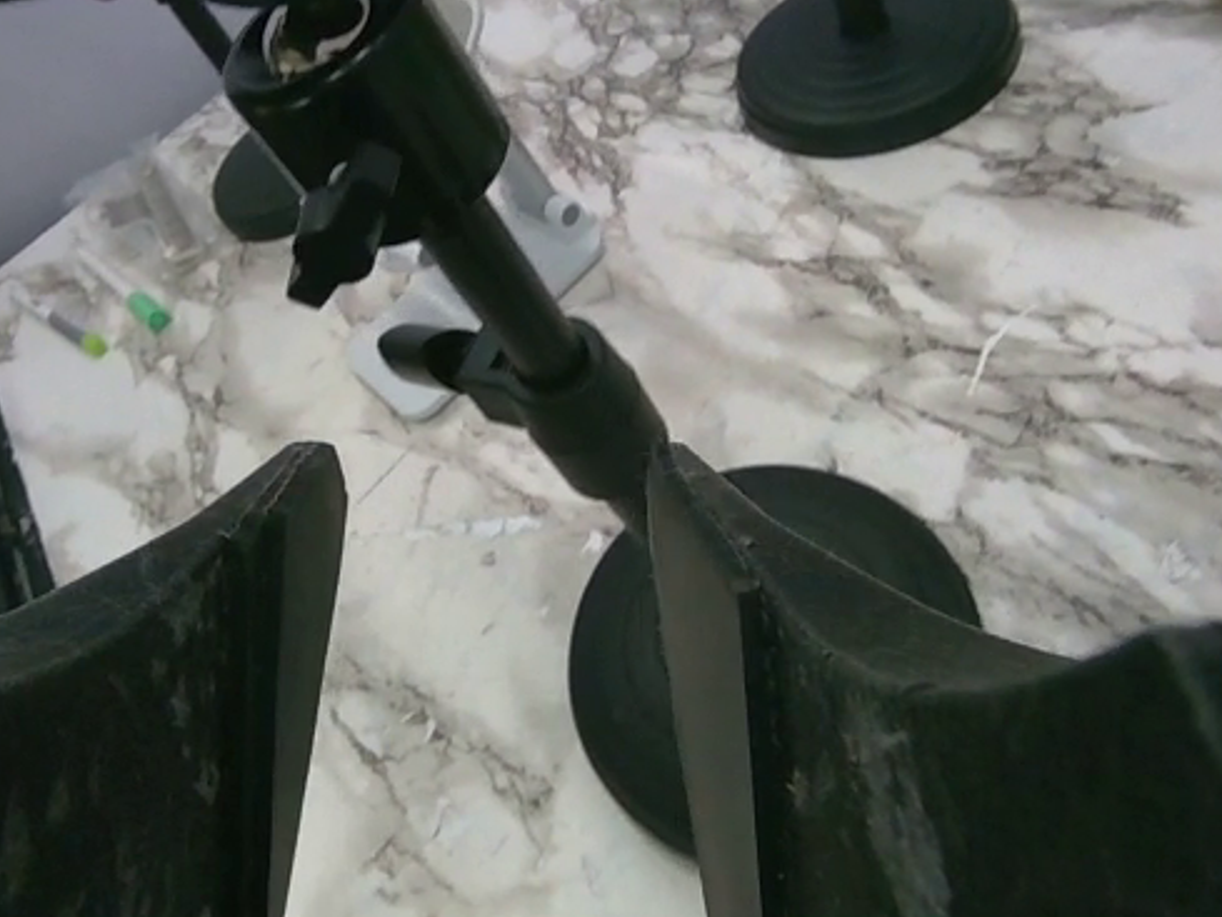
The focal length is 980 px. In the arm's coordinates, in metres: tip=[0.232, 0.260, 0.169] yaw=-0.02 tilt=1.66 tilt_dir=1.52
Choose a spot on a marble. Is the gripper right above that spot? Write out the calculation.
Marble: at (1038, 321)
Spot straight below the gripper: (489, 470)
Offset right in the image: about 0.117 m
Offset up in the image: about 0.126 m
Image right, in the arm's axes = (cos(yaw), sin(yaw)) = (cos(-0.02), sin(-0.02)) = (1.000, -0.020)
Image up, in the arm's axes = (-sin(yaw), cos(yaw)) = (0.020, 1.000)
Move = offset right * image right + offset up * image up = 0.117 * (1.000, -0.020) + 0.126 * (0.020, 1.000) = (0.120, 0.124) m
Target = tip + move = (0.232, 0.260) + (0.120, 0.124) = (0.352, 0.384) m
Distance to move = sqrt(0.120^2 + 0.124^2) = 0.173 m
Lined up (within 0.02 m)? 0.173 >= 0.02, so no
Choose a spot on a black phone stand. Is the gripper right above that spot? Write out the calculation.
Black phone stand: at (878, 58)
Spot straight below the gripper: (489, 470)
Offset right in the image: about 0.106 m
Offset up in the image: about 0.258 m
Image right, in the arm's axes = (cos(yaw), sin(yaw)) = (cos(-0.02), sin(-0.02)) = (1.000, -0.020)
Image up, in the arm's axes = (-sin(yaw), cos(yaw)) = (0.020, 1.000)
Move = offset right * image right + offset up * image up = 0.106 * (1.000, -0.020) + 0.258 * (0.020, 1.000) = (0.111, 0.256) m
Target = tip + move = (0.232, 0.260) + (0.111, 0.256) = (0.343, 0.516) m
Distance to move = sqrt(0.111^2 + 0.256^2) = 0.279 m
Lined up (within 0.02 m)? 0.279 >= 0.02, so no
